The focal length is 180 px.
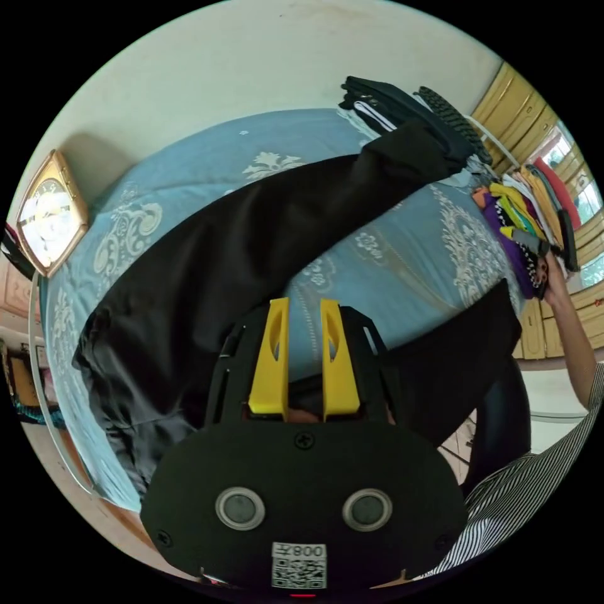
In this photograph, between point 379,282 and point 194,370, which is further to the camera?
point 379,282

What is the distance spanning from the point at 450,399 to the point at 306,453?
377mm

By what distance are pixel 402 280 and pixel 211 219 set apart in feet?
1.200

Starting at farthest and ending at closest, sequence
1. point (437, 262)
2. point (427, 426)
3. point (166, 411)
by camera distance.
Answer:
point (437, 262)
point (427, 426)
point (166, 411)

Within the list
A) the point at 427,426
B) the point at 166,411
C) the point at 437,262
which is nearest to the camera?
the point at 166,411

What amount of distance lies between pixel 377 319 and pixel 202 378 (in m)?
0.290

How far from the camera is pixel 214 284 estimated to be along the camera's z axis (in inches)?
9.99

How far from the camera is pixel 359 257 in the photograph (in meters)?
0.293

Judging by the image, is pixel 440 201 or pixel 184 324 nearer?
pixel 184 324

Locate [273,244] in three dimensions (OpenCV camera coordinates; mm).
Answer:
(-51, -102, 276)

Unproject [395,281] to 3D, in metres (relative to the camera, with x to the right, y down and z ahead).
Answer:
(0.162, -0.046, 0.289)

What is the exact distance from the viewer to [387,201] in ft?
1.047

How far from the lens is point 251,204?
27.8 centimetres

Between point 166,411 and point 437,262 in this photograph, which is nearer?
point 166,411

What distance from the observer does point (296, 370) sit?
253 millimetres

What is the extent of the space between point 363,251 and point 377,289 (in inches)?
2.85

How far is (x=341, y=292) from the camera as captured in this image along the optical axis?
0.911 feet

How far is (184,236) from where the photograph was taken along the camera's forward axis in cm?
25.8

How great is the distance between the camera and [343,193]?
304 mm

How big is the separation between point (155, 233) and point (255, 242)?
9.55 inches

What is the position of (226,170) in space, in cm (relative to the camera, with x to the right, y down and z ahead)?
(-17.9, -31.4, 31.1)

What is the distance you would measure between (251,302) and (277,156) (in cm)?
36.0

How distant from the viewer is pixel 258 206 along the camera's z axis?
0.279 m
